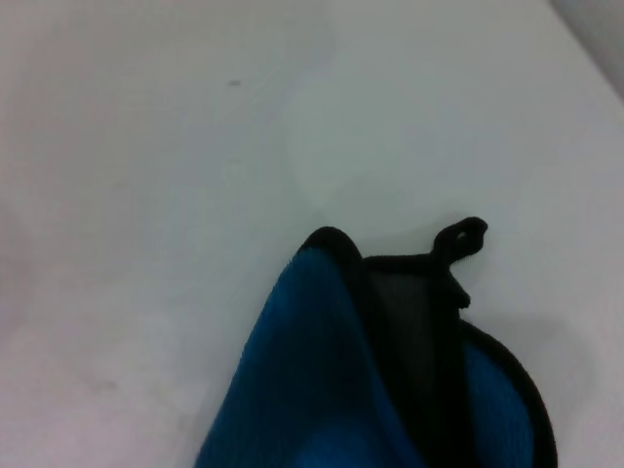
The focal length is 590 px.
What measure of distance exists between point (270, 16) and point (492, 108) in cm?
11.6

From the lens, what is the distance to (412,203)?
260 millimetres

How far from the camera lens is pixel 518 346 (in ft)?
0.823

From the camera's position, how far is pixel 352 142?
0.262m

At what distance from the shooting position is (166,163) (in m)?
0.234

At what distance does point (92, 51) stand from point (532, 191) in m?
0.205

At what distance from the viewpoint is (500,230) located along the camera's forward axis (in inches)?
10.57

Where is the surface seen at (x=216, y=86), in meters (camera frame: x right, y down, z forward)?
(-0.043, -0.064, 0.252)

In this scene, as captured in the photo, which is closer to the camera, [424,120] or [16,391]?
[16,391]

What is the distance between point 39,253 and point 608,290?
242 mm

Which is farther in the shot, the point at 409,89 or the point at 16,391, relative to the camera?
the point at 409,89

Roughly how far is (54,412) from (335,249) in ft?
0.376

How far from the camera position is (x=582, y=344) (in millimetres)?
261

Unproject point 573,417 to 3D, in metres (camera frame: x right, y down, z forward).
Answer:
(0.106, 0.076, 0.247)

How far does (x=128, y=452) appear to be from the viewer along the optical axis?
0.645ft

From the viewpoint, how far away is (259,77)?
0.852ft

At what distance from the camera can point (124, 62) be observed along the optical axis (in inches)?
9.62

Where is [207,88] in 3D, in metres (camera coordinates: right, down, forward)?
(-0.047, -0.062, 0.251)

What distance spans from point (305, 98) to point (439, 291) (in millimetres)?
102

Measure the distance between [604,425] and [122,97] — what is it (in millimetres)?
240
